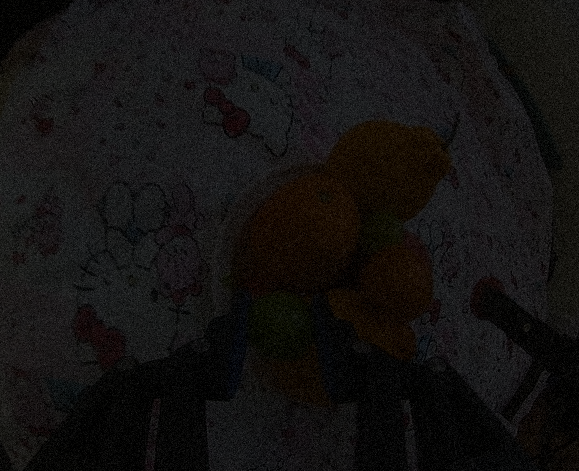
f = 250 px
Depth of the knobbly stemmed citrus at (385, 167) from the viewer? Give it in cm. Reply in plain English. Roughly 15.2cm from the viewpoint.
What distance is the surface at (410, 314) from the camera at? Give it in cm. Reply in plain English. Its depth is about 12.4cm.
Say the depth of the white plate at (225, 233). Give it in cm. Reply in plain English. Somewhere near 16.3cm.
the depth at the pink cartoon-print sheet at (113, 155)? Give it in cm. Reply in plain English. Looks like 15.1cm.
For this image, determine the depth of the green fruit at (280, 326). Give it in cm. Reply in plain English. Roughly 10.3cm.
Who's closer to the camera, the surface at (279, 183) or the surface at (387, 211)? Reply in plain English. The surface at (387, 211), by the look of it.
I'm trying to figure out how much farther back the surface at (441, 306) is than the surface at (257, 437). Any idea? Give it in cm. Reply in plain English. Close to 12.2cm.
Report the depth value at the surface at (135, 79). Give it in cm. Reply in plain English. Roughly 16.6cm.
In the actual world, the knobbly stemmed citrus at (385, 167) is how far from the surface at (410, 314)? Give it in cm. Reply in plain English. Around 9.2cm.
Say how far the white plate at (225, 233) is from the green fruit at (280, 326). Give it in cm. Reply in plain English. 8.2cm
